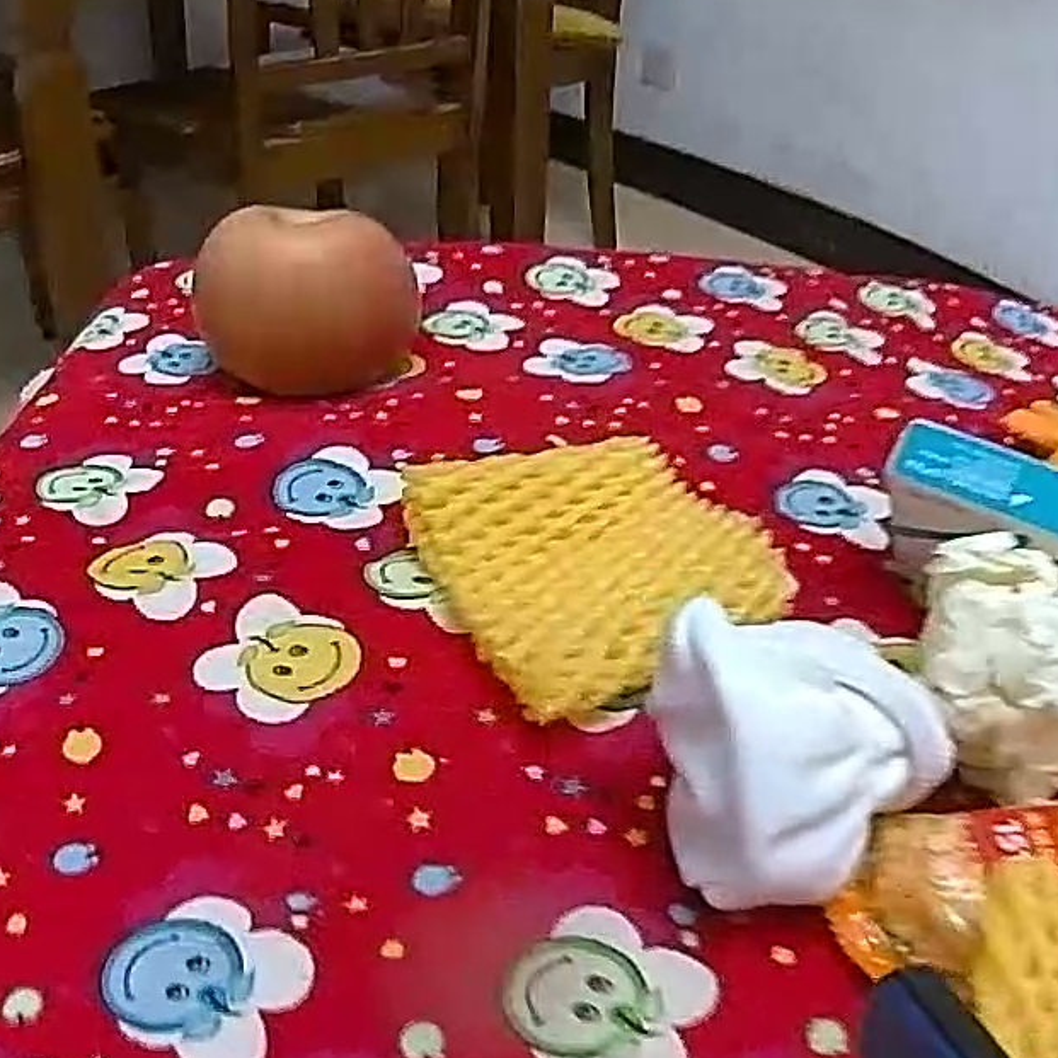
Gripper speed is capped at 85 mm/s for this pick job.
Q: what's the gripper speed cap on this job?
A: The gripper speed is capped at 85 mm/s.
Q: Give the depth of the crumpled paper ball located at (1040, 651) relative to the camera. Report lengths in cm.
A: 18.1
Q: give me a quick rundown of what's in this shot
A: A table with a patterned cloth holds a round fruit, a yellow foam net, a bunched white cloth and some packaged items, with wooden chairs behind it.
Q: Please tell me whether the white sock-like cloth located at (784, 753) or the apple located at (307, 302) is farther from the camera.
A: apple
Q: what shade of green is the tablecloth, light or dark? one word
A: Red
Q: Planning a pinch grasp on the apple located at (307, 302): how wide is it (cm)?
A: 7.6
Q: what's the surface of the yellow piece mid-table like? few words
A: woven-looking mesh texture
